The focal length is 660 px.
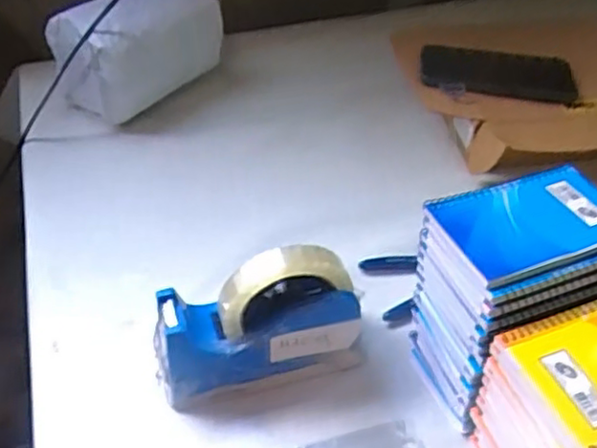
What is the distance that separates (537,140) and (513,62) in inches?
6.25

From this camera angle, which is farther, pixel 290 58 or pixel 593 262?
pixel 290 58

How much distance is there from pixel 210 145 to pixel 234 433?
15.07 inches

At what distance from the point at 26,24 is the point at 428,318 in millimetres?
713

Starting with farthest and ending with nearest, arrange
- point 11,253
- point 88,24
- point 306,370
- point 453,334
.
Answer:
point 11,253
point 88,24
point 306,370
point 453,334

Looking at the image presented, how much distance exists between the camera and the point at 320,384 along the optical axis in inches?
21.22

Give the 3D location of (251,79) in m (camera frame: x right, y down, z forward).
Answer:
(-0.064, -0.195, 0.899)

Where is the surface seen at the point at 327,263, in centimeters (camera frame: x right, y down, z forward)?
(2.1, 2.9, 48.7)

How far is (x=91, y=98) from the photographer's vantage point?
790mm

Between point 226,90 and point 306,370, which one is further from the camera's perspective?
point 226,90

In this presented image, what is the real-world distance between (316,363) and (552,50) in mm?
513

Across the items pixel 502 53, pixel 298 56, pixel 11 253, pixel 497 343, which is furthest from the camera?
pixel 11 253

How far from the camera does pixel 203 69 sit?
83.2 centimetres

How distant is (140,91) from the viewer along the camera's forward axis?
0.79m

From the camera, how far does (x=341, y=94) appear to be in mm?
839

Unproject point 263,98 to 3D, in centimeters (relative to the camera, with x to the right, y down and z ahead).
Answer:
(-4.5, -16.1, 85.1)

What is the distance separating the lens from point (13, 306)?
3.984 ft

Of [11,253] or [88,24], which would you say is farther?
[11,253]

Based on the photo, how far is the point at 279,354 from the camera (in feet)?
1.70

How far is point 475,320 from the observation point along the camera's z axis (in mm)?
442

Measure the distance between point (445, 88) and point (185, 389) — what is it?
42.2cm

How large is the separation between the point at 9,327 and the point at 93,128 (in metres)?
0.62

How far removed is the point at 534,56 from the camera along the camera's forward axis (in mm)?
797
